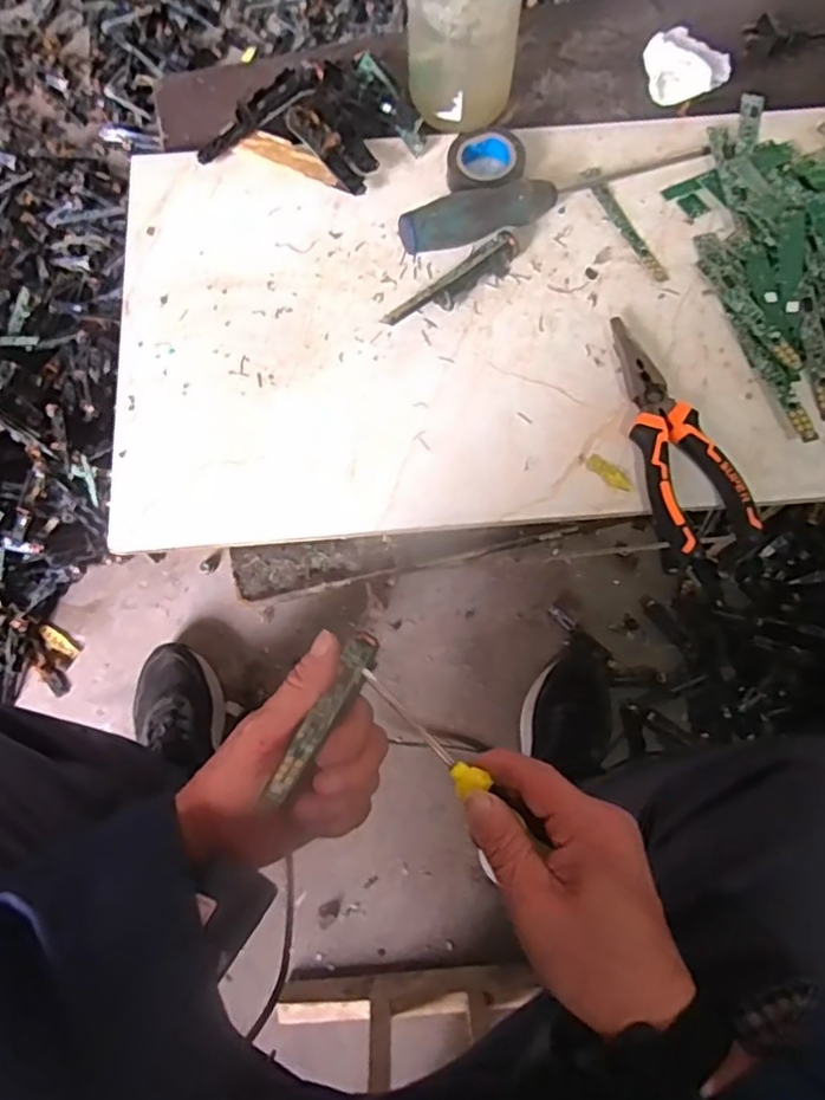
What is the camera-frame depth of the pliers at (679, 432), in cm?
40.1
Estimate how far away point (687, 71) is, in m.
0.480
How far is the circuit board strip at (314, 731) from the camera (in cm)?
33.2
